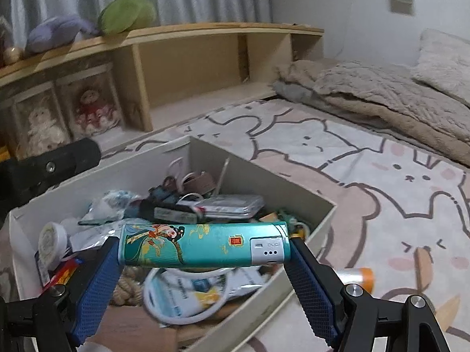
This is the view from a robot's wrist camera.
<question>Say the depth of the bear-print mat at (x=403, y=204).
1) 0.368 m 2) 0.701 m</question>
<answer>1)</answer>
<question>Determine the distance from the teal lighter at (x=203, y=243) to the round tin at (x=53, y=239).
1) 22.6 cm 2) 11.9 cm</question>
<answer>1)</answer>
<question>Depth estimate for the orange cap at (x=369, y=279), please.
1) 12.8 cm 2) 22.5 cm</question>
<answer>2)</answer>
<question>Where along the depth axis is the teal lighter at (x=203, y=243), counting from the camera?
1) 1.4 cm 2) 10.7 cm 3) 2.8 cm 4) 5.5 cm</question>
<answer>2)</answer>
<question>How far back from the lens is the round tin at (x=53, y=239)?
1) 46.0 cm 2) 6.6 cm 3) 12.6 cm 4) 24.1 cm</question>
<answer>4)</answer>
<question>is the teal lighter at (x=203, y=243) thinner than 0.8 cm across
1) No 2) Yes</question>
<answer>1)</answer>
